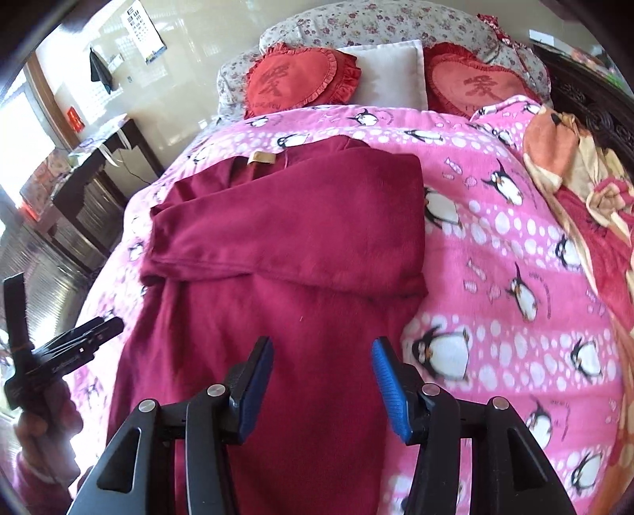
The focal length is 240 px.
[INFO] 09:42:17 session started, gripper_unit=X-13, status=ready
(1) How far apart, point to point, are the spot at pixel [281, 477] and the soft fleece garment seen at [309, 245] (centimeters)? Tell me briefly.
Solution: About 21.1 cm, straight-line.
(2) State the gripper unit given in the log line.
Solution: X-13
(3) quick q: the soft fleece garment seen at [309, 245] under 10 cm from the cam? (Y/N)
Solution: N.
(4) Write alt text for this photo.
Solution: Black grippers reach toward a partly folded dark red garment on a bed with penguin-print bedding.
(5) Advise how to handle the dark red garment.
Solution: Grip the fabric edges and fold gently
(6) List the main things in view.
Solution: Bed, bedding, pillows, garment, grippers, side table, calendar
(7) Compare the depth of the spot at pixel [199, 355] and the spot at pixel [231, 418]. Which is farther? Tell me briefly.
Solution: The spot at pixel [199, 355] is further away.
